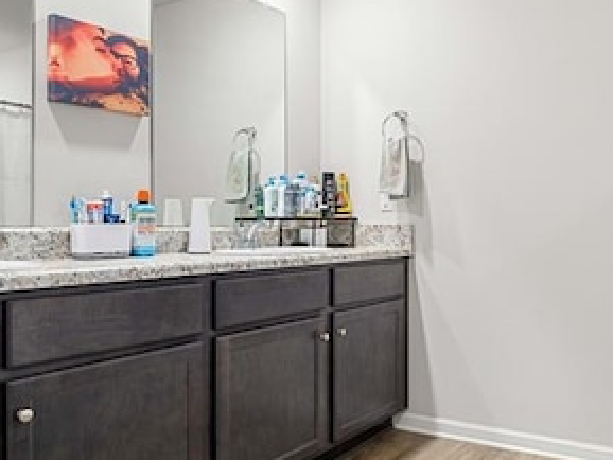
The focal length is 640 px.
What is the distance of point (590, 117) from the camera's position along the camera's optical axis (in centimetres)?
257

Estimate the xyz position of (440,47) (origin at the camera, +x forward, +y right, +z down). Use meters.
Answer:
(3.02, 0.66, -0.89)

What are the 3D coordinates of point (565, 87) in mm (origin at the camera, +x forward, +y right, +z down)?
(2634, 1141, -628)

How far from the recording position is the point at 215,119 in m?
2.93

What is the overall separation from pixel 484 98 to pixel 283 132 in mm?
1019

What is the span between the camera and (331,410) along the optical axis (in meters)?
2.59

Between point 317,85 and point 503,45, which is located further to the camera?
point 317,85

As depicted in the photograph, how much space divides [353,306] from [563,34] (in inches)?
59.3

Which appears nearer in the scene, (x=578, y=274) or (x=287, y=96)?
(x=578, y=274)

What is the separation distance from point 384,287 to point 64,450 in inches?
63.1

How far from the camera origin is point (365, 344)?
2810mm

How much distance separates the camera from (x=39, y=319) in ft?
5.39

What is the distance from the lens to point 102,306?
177 cm

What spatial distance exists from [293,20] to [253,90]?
483 mm

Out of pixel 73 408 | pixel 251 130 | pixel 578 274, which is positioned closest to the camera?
pixel 73 408

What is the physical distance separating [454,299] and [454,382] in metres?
0.40

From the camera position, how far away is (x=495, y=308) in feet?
9.40

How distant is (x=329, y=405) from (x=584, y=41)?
1.88 meters

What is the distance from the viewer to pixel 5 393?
5.20ft

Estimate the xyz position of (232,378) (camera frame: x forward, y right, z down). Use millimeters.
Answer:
(2138, -224, 479)

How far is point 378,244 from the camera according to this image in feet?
10.5

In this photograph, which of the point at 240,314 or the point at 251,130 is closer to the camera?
the point at 240,314

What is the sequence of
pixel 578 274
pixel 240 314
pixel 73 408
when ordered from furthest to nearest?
pixel 578 274
pixel 240 314
pixel 73 408
